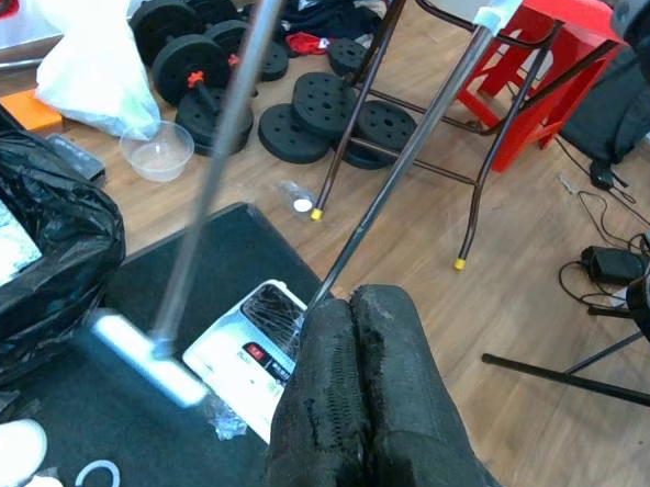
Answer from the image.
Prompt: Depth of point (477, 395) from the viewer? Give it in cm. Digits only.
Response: 97.8

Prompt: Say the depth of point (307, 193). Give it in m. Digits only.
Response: 1.128

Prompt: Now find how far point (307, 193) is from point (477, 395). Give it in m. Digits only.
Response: 0.615

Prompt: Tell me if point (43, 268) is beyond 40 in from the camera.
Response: No

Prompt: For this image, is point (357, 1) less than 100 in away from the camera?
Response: Yes

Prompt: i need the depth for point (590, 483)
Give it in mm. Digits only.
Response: 949

